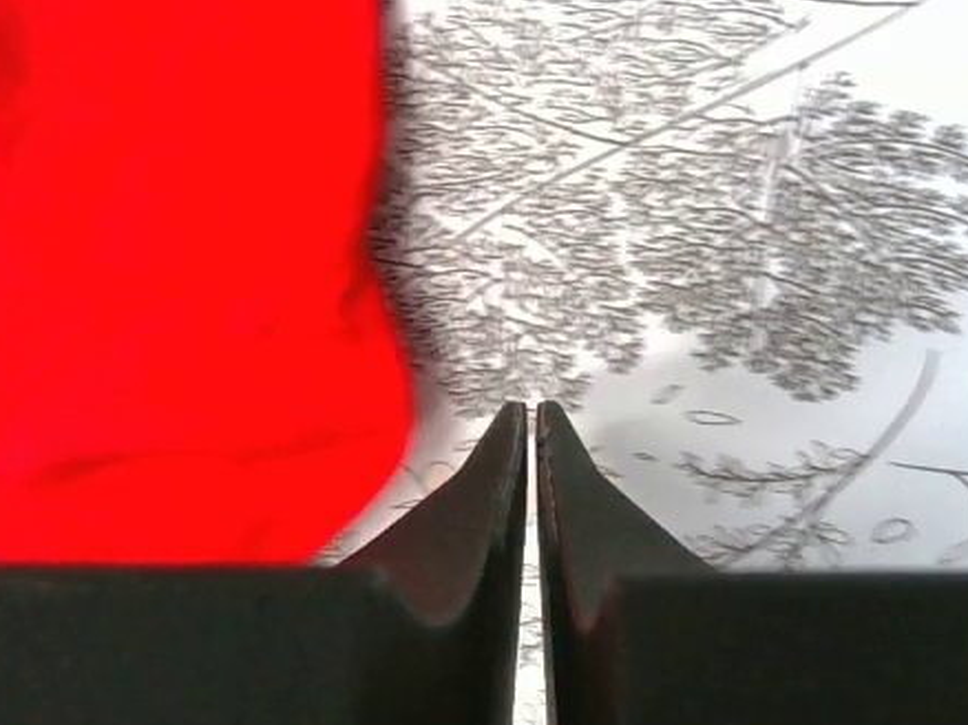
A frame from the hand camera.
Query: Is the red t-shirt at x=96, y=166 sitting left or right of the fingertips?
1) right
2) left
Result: 2)
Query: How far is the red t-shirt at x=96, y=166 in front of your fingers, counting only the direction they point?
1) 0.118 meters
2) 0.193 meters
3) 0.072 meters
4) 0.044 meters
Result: 3)
